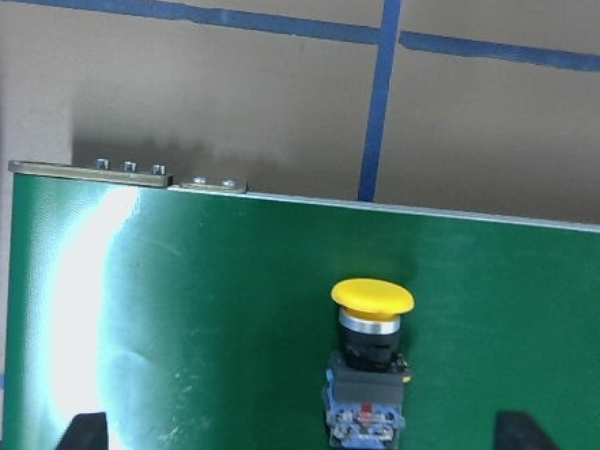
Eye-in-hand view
1. Does the yellow-capped button lie closer than 7 centimetres to the tips of the claw? Format: JSON
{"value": false}
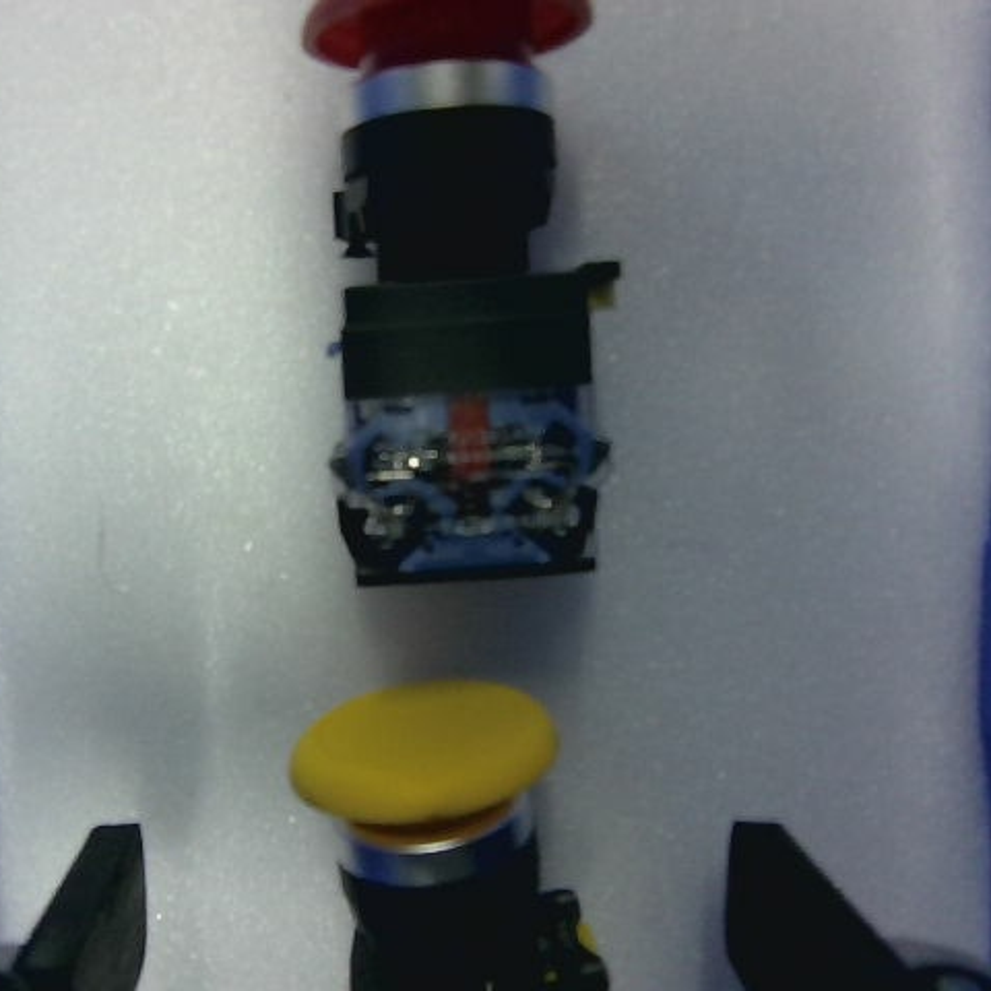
2. Does the yellow button lie closer than 5 centimetres to the tips of the claw? Format: JSON
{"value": true}
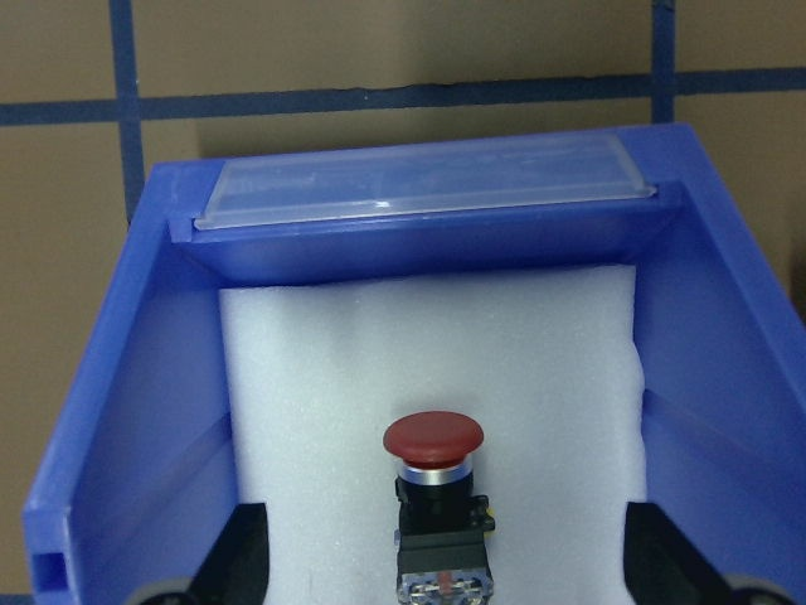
3. Does the red button lie closer than 3 centimetres to the tips of the claw? Format: JSON
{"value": false}
